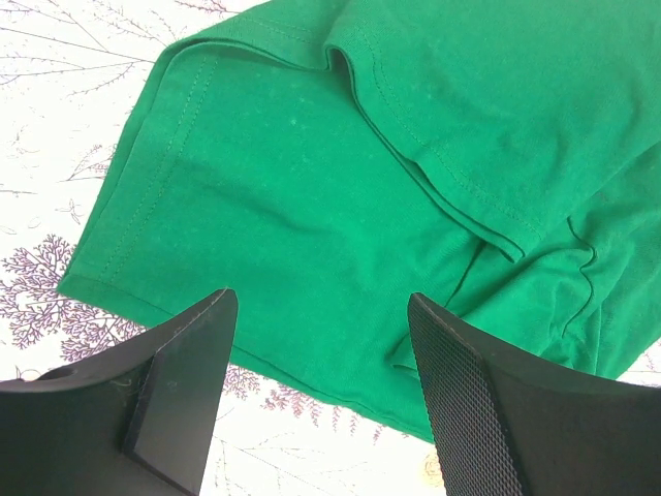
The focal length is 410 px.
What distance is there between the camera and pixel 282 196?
219 mm

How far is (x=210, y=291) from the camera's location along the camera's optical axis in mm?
217

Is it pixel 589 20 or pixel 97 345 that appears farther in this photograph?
pixel 589 20

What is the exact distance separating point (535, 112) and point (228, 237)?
0.659 ft

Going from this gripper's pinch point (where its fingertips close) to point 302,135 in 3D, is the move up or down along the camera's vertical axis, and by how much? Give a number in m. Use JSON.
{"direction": "up", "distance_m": 0.081}

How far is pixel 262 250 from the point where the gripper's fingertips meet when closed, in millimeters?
81

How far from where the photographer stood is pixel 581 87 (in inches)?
10.01

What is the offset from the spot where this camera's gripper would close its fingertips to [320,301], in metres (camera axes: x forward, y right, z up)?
(0.086, 0.000, -0.011)

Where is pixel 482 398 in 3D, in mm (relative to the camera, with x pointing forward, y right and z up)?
(79, 31, -29)

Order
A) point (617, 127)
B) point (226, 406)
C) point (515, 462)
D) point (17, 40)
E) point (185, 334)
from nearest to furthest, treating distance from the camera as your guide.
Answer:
point (515, 462)
point (185, 334)
point (17, 40)
point (226, 406)
point (617, 127)

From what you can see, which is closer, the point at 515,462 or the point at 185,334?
the point at 515,462

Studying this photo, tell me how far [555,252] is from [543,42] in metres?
0.13

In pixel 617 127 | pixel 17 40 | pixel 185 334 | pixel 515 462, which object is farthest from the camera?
pixel 617 127

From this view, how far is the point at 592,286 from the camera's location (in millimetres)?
270

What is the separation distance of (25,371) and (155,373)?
0.17m

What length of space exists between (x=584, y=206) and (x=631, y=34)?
0.12 meters

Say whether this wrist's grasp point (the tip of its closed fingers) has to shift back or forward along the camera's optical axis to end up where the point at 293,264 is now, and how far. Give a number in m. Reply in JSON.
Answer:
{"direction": "forward", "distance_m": 0.078}

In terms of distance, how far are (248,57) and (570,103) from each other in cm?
20.0

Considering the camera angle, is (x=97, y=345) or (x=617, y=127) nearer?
(x=97, y=345)

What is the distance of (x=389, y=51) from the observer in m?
0.21

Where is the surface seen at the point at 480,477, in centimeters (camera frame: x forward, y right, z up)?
(8.1, 3.2, -4.5)

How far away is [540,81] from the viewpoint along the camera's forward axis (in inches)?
9.79

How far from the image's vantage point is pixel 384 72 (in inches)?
8.55

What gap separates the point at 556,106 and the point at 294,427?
10.07 inches

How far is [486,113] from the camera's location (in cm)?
24.2

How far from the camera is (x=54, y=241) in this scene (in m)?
0.20

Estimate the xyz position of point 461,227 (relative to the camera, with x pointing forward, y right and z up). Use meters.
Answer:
(0.250, 0.086, 0.015)
